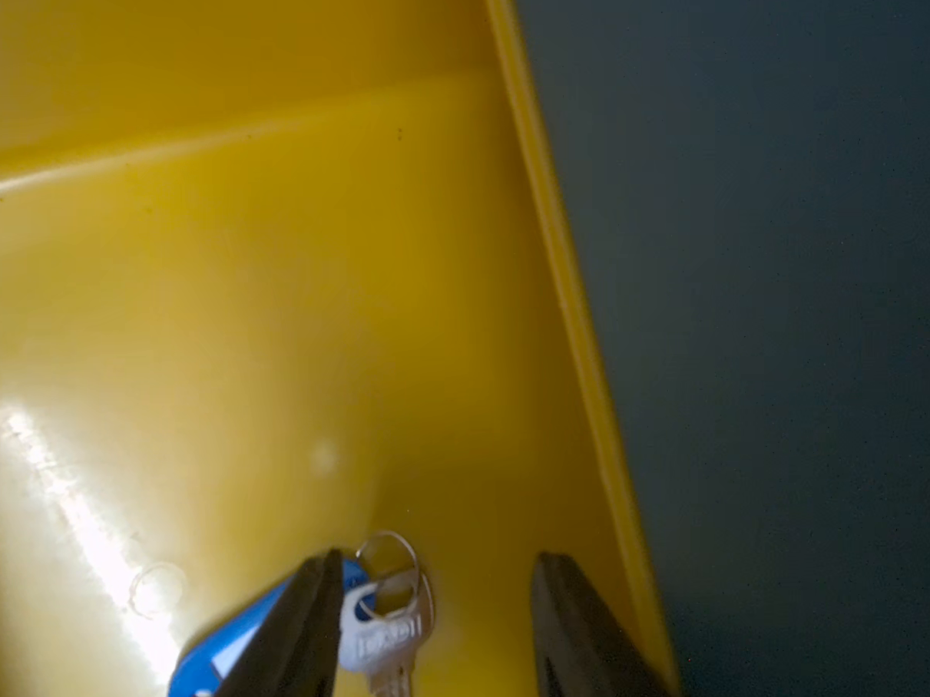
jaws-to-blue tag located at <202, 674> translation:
5.0 centimetres to the left, 3.4 centimetres down, 0.5 centimetres forward
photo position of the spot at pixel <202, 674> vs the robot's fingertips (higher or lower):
lower
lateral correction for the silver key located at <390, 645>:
0.9 centimetres to the left
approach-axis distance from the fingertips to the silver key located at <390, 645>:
1.3 centimetres
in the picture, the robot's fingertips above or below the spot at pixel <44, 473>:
below
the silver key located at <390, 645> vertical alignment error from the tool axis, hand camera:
3.6 centimetres down
